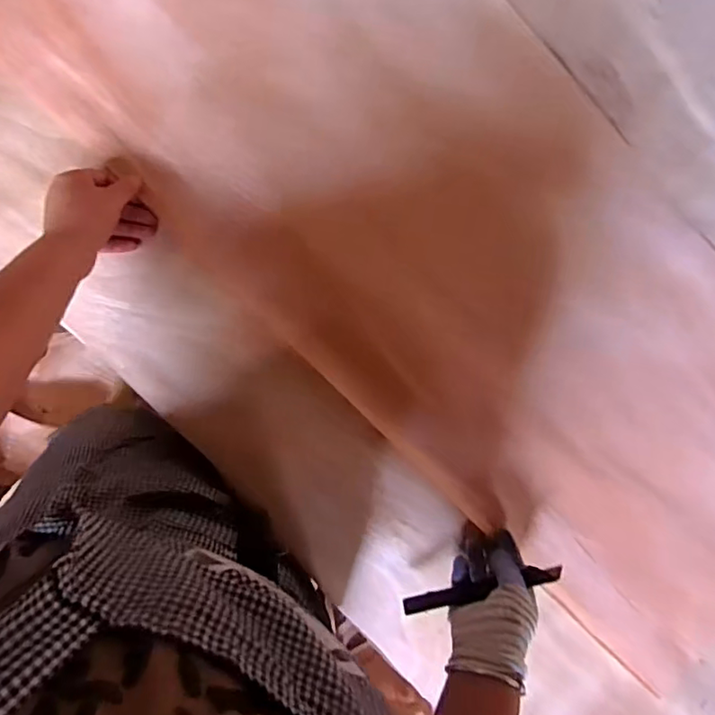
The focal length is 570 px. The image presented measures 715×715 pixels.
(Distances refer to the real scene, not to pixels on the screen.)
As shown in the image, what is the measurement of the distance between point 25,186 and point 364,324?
352mm

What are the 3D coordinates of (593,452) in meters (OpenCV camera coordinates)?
(0.259, 0.105, 0.677)

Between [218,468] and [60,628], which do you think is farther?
[218,468]

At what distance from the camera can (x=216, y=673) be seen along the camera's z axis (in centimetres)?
22.3

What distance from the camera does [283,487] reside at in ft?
1.997

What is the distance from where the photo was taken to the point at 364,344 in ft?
1.912

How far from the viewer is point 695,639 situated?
0.724m

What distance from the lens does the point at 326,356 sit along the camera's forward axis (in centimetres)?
57.3

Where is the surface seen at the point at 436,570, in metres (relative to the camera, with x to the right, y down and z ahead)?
(0.081, 0.230, 0.640)

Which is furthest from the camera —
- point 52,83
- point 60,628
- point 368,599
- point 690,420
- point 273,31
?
point 690,420

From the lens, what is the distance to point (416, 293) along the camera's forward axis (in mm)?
594

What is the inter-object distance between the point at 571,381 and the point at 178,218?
466mm

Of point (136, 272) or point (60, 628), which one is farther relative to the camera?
point (136, 272)

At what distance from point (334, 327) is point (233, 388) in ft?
0.397

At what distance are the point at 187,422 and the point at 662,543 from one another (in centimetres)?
55.9

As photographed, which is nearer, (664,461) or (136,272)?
(136,272)

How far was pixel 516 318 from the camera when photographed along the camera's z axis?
2.102ft

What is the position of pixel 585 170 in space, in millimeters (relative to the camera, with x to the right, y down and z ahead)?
(245, -206, 643)

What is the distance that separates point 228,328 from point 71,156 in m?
0.221

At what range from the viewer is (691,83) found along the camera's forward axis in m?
0.681

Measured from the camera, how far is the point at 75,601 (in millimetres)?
217

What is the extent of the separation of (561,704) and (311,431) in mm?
441

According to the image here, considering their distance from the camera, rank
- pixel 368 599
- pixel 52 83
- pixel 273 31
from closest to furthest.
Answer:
pixel 52 83
pixel 273 31
pixel 368 599
